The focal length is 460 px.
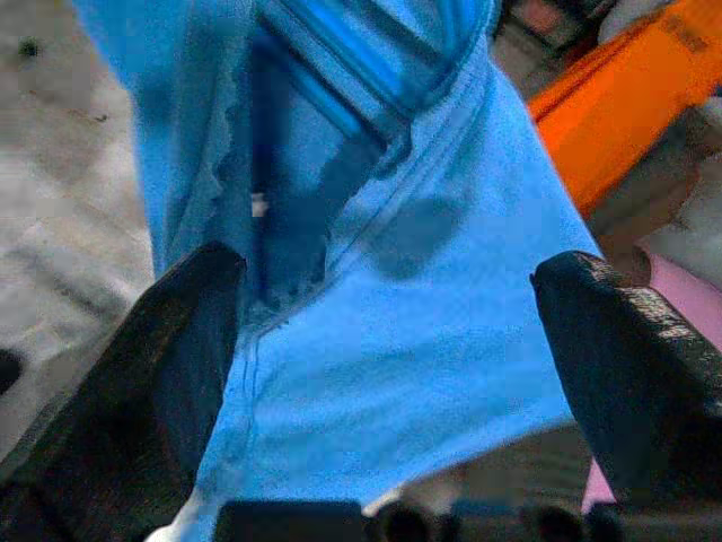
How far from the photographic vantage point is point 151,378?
6.2 cm

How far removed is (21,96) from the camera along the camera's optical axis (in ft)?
2.890

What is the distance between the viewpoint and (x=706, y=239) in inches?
26.28

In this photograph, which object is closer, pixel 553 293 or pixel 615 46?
pixel 553 293

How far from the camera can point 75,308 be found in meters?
0.740

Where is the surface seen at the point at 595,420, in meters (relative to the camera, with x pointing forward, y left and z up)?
(0.081, -0.042, -0.027)

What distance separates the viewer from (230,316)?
0.309ft

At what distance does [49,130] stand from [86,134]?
0.198 ft

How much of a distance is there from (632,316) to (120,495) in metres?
0.080

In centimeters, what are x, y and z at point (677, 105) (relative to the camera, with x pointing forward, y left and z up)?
(72.2, -50.2, 25.5)

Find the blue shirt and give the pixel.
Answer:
(385, 282)

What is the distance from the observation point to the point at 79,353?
0.712m

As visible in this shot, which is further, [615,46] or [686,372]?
[615,46]

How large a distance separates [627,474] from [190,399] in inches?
2.77

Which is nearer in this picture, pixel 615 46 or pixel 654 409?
pixel 654 409

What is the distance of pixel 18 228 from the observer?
0.759 meters

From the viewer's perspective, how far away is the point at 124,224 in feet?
2.748

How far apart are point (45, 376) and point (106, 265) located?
0.664 ft
